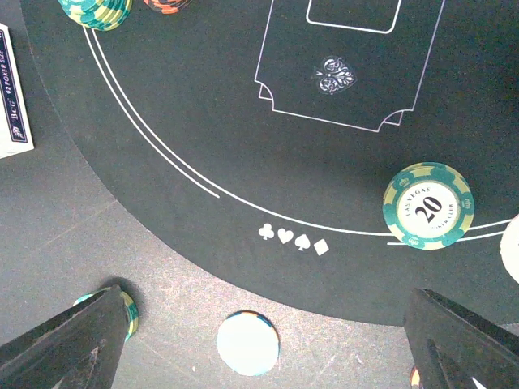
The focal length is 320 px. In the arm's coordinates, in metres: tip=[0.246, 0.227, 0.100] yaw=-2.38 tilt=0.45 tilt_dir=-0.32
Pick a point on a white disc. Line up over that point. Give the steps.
White disc: at (247, 340)
Where the gripper would land: (299, 244)
Gap right in the image ≈ -0.032 m
Gap up in the image ≈ -0.062 m
Image right, in the arm's axes = (cos(yaw), sin(yaw)) = (cos(-2.38), sin(-2.38)) = (-0.724, -0.690)
Image up, in the arm's axes = (-sin(yaw), cos(yaw)) = (0.690, -0.724)
Move = gap right × image right + gap up × image up = -0.032 × (-0.724, -0.690) + (-0.062) × (0.690, -0.724) = (-0.020, 0.067) m
New position = tip + move = (0.246, 0.227) + (-0.020, 0.067) = (0.226, 0.294) m
Distance to move = √((-0.020)² + 0.067²) = 0.070 m
Lined up to begin with (within 0.02 m)? 0.070 ≥ 0.02, so no
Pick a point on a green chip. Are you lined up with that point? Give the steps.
Green chip: at (427, 210)
Where the gripper would land: (299, 244)
Gap right in the image ≈ 0.062 m
Gap up in the image ≈ 0.022 m
Image right, in the arm's axes = (cos(yaw), sin(yaw)) = (cos(-2.38), sin(-2.38)) = (-0.724, -0.690)
Image up, in the arm's axes = (-sin(yaw), cos(yaw)) = (0.690, -0.724)
Move = gap right × image right + gap up × image up = 0.062 × (-0.724, -0.690) + 0.022 × (0.690, -0.724) = (-0.030, -0.059) m
New position = tip + move = (0.246, 0.227) + (-0.030, -0.059) = (0.216, 0.168) m
Distance to move = √((-0.030)² + (-0.059)²) = 0.066 m
Lined up (within 0.02 m)? 0.066 ≥ 0.02, so no
